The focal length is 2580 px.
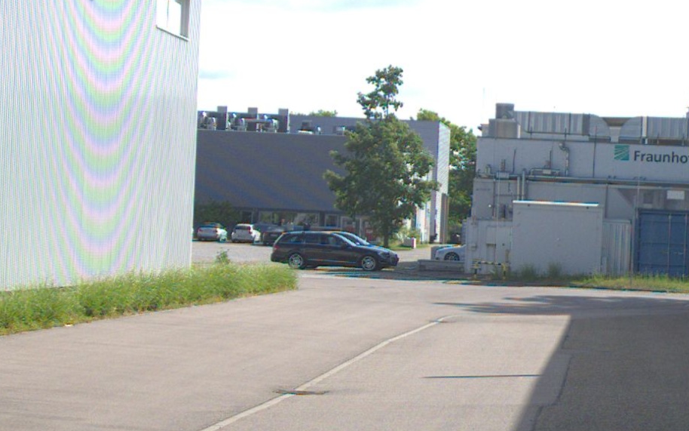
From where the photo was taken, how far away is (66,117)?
1780 inches

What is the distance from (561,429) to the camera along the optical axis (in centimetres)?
2012

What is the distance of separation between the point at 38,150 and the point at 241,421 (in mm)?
22376

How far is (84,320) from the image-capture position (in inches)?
1384

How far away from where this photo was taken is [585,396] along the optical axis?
24.9 meters

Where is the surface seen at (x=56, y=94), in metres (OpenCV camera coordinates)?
(-4.91, -2.05, 44.42)

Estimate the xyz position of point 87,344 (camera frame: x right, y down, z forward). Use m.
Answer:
(-3.06, 1.52, 30.75)

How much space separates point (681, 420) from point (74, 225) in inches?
1022

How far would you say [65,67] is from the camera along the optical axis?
44928 mm

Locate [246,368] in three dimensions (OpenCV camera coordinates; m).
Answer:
(-1.07, 1.67, 28.39)

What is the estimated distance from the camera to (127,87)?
50369 millimetres

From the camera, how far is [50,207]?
44.2 metres

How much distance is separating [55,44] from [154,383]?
19621mm

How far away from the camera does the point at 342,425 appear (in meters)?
21.1

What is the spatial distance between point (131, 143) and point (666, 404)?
28721mm

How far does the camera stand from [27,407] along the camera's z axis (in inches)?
835
